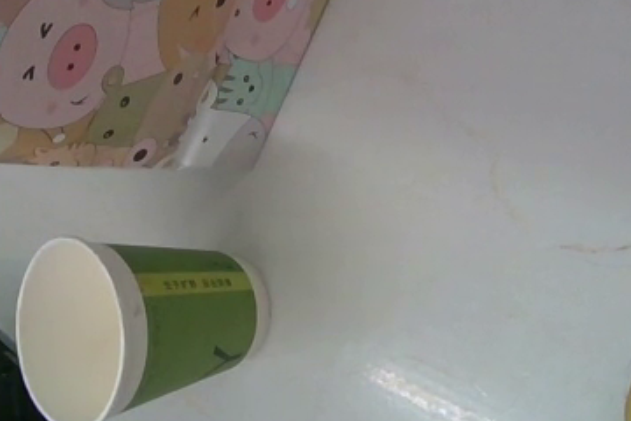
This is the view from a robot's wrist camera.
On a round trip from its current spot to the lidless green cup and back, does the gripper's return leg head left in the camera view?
No
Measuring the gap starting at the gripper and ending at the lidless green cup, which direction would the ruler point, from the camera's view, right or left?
Left
